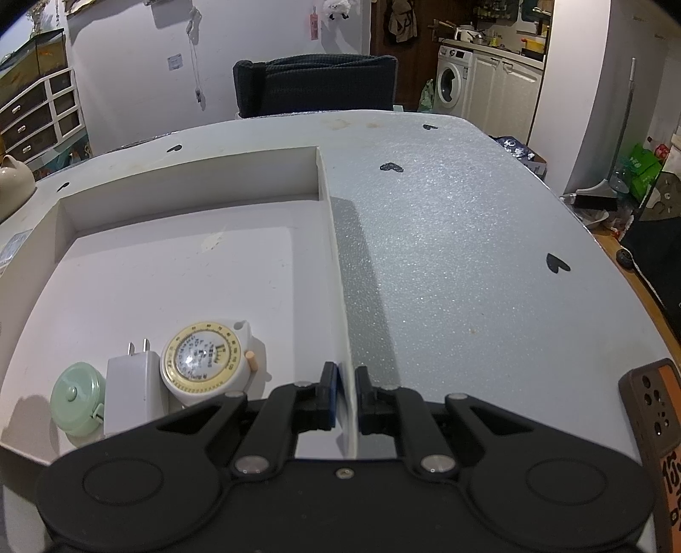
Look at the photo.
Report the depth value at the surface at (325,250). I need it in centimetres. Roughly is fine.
About 24 centimetres.

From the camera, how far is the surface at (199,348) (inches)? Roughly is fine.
About 6 inches.

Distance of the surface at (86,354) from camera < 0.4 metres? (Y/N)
Y.

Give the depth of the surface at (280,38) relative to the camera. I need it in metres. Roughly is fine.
About 0.78 metres.

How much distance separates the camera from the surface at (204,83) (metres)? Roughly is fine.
About 0.85 metres.

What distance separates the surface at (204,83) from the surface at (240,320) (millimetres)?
About 1104 millimetres.

